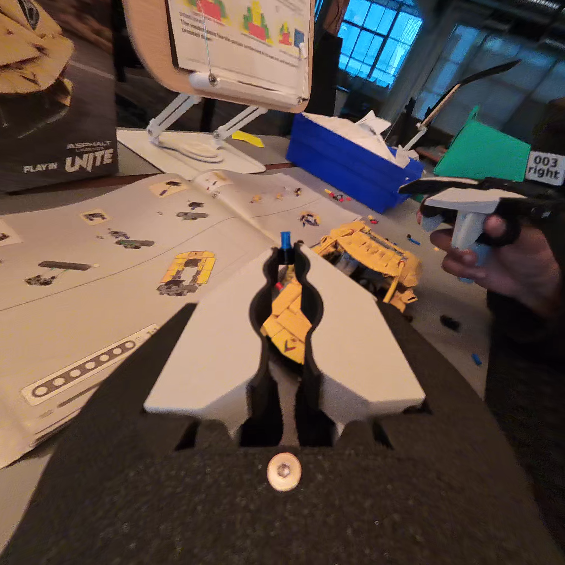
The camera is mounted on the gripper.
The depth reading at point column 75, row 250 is 24 cm.
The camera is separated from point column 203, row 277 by 26 cm.
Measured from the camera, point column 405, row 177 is 54 cm away.
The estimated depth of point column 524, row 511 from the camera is 5 cm.
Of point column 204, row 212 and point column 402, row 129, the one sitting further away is point column 402, row 129.
